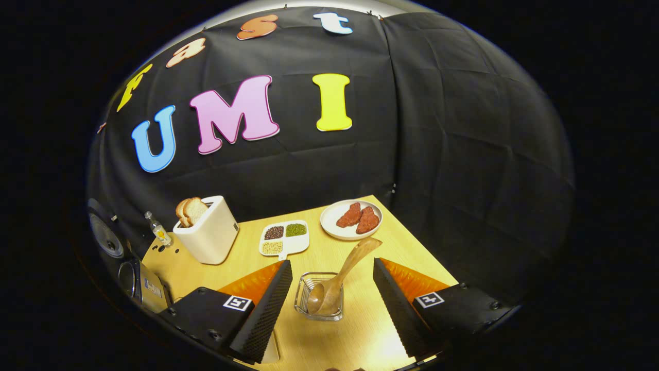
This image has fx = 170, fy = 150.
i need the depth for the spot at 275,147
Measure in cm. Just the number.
61.1

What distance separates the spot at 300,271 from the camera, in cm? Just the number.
36.3

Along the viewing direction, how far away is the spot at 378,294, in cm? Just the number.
27.6

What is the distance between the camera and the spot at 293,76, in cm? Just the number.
51.2

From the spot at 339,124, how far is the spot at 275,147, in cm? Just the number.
29.3

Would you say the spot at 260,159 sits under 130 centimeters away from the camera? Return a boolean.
True

